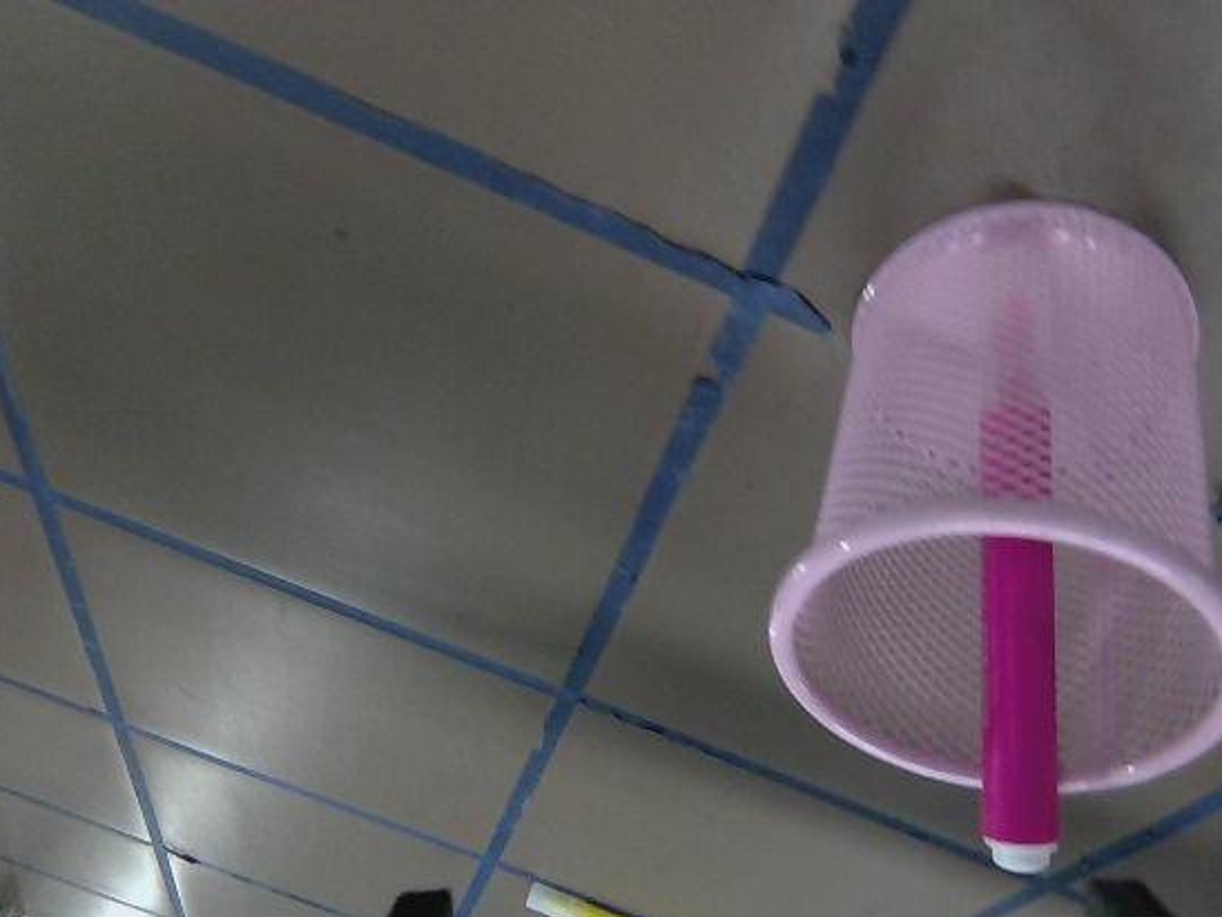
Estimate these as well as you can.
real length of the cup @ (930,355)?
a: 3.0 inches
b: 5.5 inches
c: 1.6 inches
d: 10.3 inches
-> b
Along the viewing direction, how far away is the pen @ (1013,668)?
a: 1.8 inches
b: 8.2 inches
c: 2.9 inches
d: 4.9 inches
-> b
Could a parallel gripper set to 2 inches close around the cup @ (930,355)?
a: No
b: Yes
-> a
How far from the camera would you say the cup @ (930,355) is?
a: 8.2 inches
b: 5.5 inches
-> a
